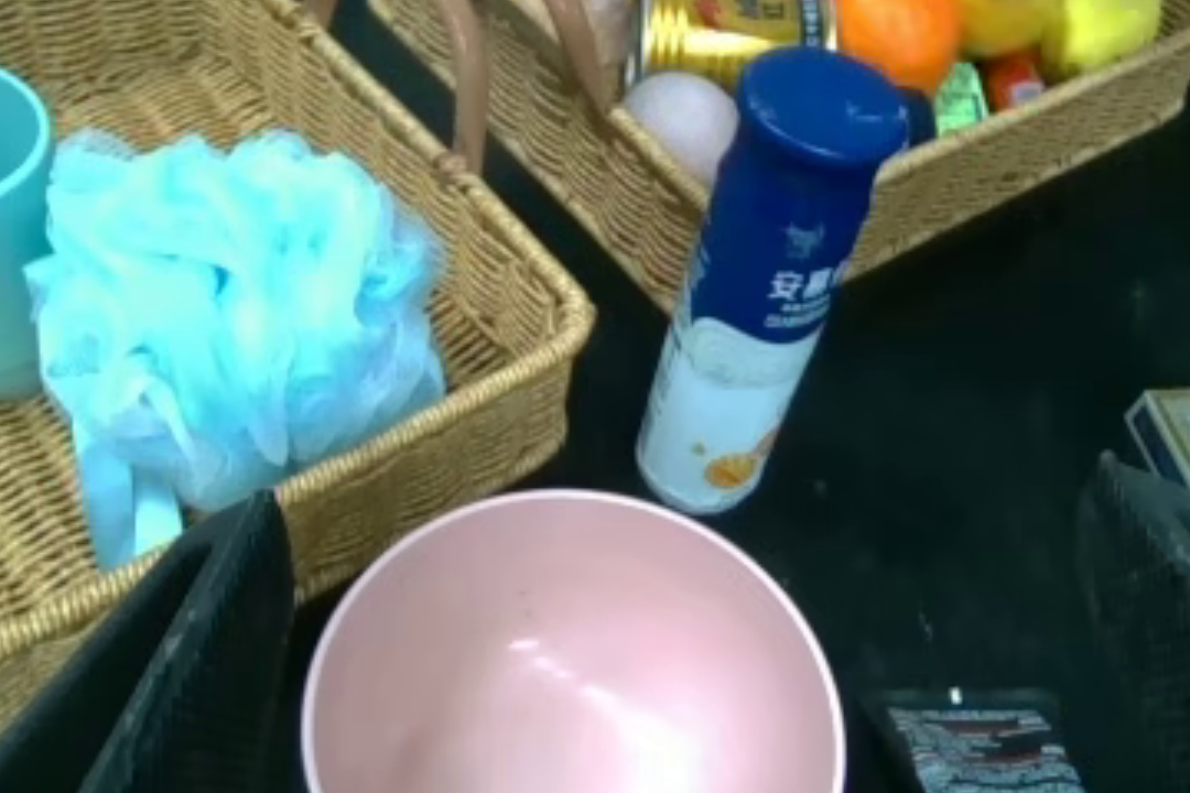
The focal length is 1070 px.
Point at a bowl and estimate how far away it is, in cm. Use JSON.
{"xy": [570, 741], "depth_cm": 35.2}
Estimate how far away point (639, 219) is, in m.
0.464
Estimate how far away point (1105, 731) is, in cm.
39.5
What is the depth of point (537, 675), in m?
0.358
